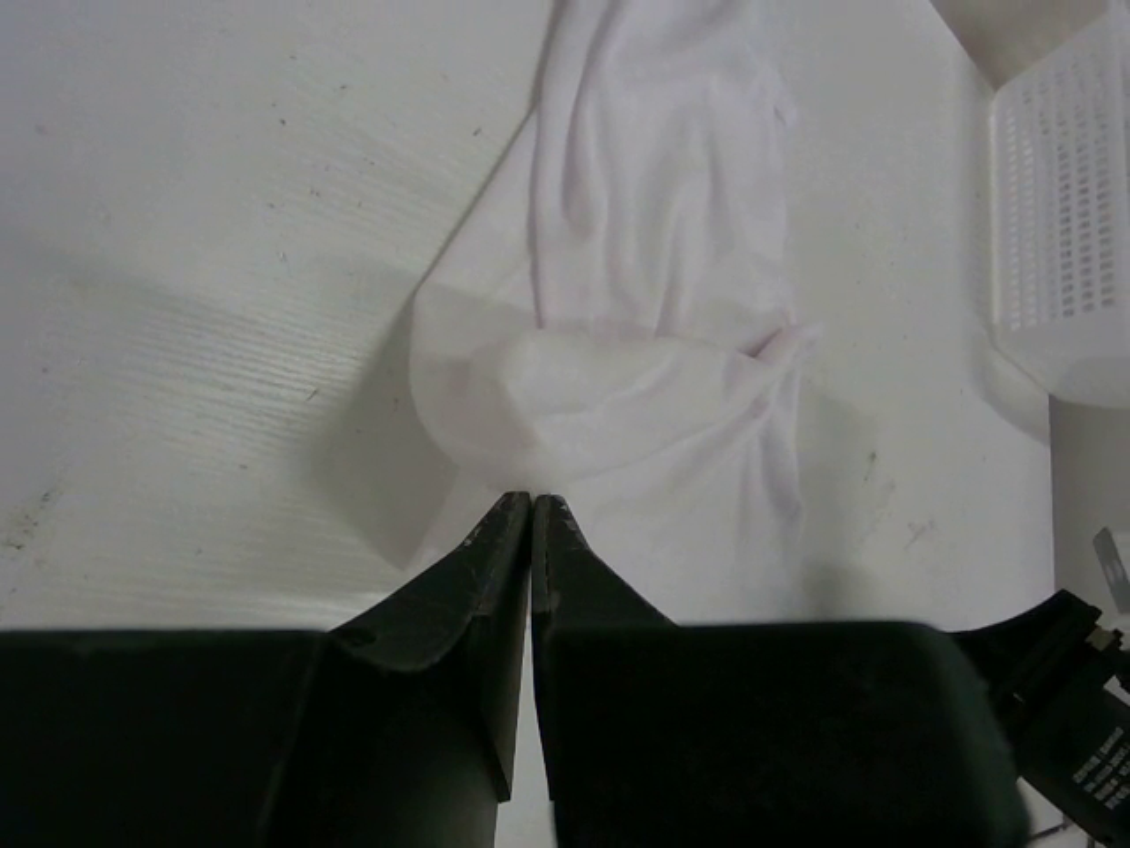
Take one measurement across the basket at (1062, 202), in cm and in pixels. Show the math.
Physical size: about 31.9 cm
Edges: (1061, 46), (1061, 396)
Size in the image = 396 - 46 = 350 px
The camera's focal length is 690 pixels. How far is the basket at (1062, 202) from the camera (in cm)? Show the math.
Distance = focal length * physical size / size in the image = 690 * 31.9 / 350 = 62.9 cm
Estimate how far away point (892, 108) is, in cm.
52.3
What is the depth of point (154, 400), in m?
0.195
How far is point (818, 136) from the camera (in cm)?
44.5
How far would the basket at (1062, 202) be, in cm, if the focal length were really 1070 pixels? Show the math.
Distance = focal length * physical size / size in the image = 1070 * 31.9 / 350 = 97.5 cm
